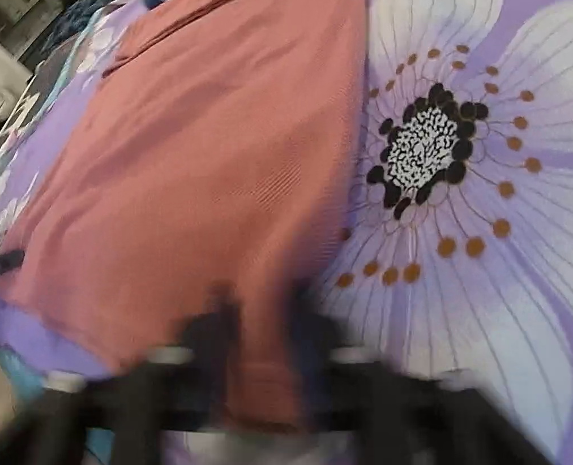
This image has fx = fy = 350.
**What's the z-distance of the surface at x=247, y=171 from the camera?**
0.156 meters

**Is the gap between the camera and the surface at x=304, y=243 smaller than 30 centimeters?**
yep

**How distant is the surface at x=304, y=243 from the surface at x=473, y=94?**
0.088 meters

